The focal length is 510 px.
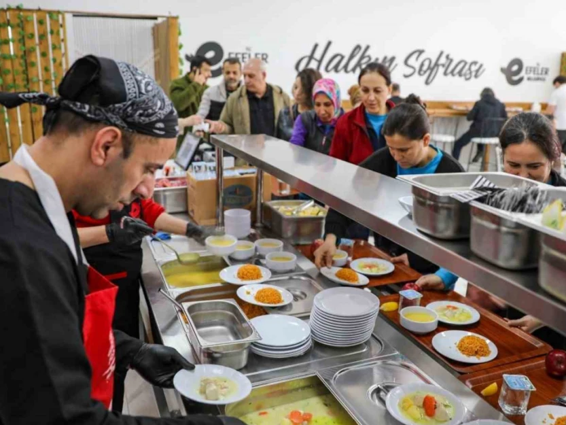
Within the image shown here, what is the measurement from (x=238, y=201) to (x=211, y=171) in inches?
12.4

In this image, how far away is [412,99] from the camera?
10.4 ft

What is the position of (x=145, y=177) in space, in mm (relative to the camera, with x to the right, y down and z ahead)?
(-335, -85, 1265)

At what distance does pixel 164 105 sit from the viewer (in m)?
1.12

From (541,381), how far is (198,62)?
4.50 m

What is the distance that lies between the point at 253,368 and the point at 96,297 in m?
0.59

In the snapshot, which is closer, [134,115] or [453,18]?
[134,115]

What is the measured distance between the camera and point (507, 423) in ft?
4.16

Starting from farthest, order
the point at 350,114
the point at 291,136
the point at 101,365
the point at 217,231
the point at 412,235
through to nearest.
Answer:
1. the point at 291,136
2. the point at 350,114
3. the point at 217,231
4. the point at 101,365
5. the point at 412,235

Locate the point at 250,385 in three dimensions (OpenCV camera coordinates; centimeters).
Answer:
(-9, 47, 140)

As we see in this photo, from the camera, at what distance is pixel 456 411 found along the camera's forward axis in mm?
1339

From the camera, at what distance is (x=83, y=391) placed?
950mm

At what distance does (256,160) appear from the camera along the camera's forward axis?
1.98 metres

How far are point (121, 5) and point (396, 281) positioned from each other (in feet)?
18.2

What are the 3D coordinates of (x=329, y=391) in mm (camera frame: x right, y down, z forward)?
(138, 530, 1493)

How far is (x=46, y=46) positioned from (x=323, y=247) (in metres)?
4.88

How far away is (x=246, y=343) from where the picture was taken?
1.52 metres

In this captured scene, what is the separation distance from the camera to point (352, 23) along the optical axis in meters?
7.76

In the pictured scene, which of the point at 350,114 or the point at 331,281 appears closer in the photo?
the point at 331,281

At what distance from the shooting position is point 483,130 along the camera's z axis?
8220mm

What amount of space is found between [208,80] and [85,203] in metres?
6.27

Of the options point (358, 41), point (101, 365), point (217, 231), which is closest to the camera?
point (101, 365)

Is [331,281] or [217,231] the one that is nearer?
[331,281]
